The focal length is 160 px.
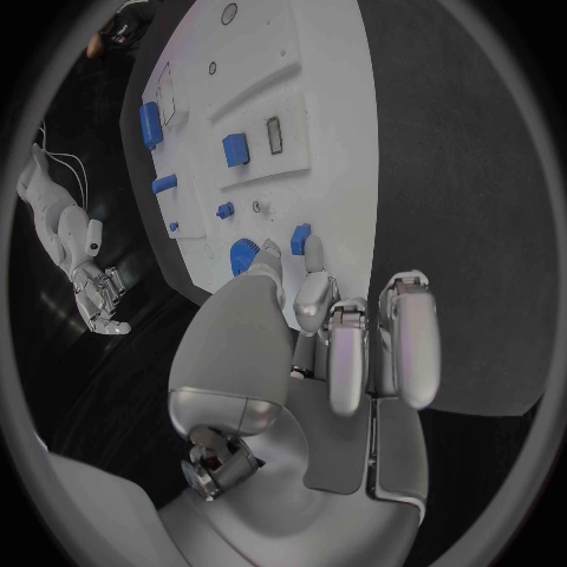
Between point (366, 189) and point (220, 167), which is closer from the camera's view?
point (366, 189)

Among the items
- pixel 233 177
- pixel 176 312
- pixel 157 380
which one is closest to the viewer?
pixel 233 177

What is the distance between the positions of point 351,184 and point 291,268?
9.4cm

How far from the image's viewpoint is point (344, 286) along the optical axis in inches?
5.89

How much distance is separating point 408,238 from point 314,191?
0.267 ft

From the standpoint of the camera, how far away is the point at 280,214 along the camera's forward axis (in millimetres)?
149

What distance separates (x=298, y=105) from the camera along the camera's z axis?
0.088 m

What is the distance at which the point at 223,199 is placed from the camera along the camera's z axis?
0.582 ft

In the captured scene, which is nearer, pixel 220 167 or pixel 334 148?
pixel 334 148

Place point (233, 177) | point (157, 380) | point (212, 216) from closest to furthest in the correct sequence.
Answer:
point (233, 177), point (212, 216), point (157, 380)

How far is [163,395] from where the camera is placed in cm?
45.0

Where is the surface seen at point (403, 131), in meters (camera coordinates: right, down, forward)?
(0.078, -0.082, 0.071)

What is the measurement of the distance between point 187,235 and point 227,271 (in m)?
0.094

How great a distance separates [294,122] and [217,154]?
9.2 cm

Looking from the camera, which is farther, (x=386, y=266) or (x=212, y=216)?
(x=212, y=216)

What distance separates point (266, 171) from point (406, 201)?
0.378 ft

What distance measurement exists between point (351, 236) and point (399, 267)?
0.156 feet

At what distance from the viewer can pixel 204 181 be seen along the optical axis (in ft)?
0.588

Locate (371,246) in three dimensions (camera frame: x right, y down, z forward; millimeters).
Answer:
(69, -25, 118)

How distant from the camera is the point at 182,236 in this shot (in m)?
0.255

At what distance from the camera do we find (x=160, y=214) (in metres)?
0.299

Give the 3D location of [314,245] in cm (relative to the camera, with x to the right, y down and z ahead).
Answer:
(2.2, -2.4, 12.2)

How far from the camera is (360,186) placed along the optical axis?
0.101m
